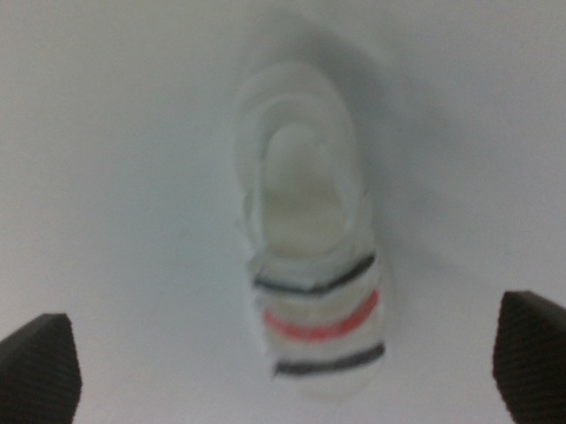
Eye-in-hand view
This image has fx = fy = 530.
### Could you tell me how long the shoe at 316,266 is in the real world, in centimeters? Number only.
14.2

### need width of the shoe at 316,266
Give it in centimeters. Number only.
4.5

